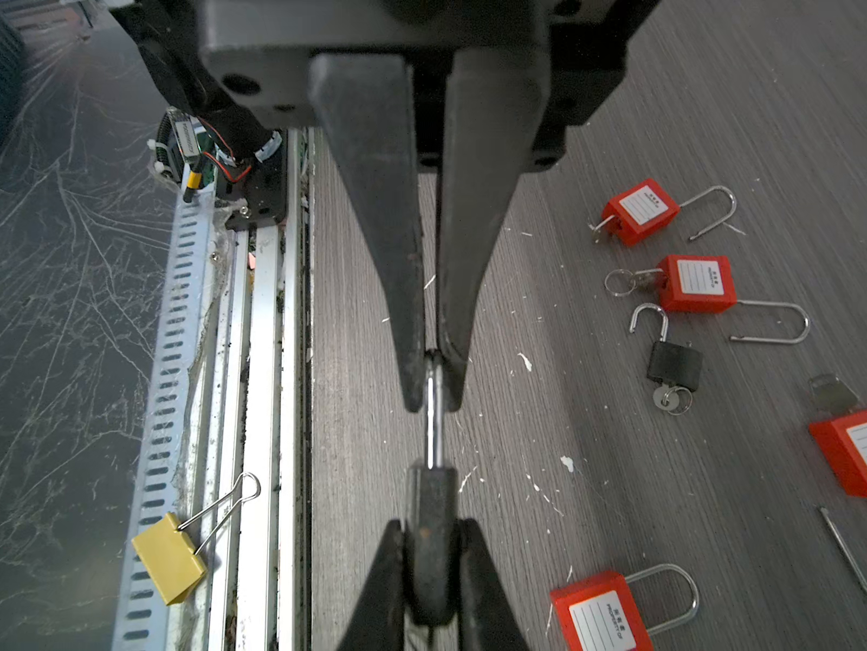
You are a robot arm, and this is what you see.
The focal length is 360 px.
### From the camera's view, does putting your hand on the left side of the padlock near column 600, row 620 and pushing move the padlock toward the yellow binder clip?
No

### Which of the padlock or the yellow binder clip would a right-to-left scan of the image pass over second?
The yellow binder clip

